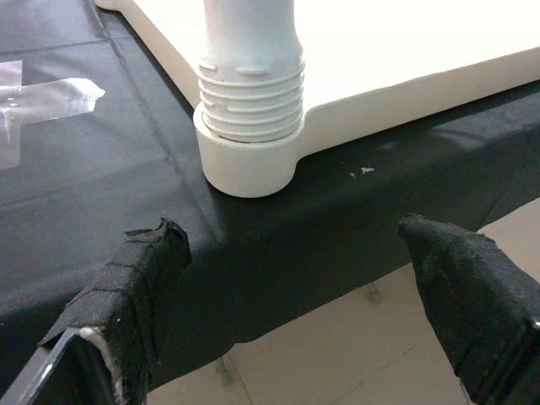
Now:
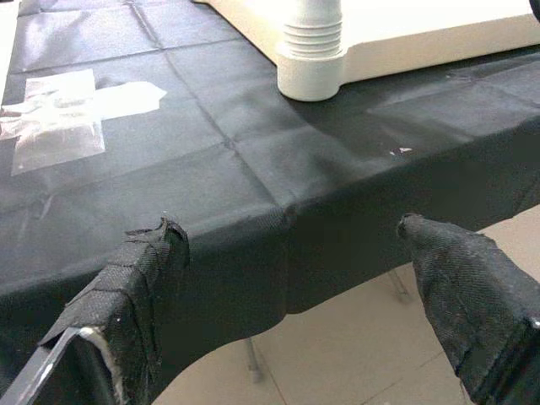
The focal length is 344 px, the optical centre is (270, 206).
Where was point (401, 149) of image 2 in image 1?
[363, 170]
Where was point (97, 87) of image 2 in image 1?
[25, 82]
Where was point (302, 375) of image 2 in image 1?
[271, 375]
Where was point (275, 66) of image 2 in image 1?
hidden
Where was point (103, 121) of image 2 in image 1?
[25, 125]
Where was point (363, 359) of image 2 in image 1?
[332, 358]
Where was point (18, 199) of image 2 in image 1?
out of view
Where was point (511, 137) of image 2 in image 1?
[482, 155]
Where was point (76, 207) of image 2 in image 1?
out of view
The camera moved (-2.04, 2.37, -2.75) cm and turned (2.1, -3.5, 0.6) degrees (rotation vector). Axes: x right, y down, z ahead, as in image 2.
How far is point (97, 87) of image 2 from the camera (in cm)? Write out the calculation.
Same point in image 1: (25, 82)
Lens distortion: small
Corrected for the turn = (25, 82) rotated by (-2.1, 3.5, -0.6) degrees = (57, 103)
Disparity in x = 57 − 97 = -40 px
Pixels from centre = 57 − 270 = -213 px
Depth = (focal length × move right − pixels from centre × move ahead) ÷ disparity = (344 × (-2.04) − (-213) × (-2.75)) ÷ (-40) = (-701.76 − 585.75) ÷ (-40) = -1287.51 ÷ (-40) = 32.2 cm
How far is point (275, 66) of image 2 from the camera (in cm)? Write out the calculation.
Same point in image 1: hidden, so can't triangulate
Depth by eye ≈ 35.0 cm
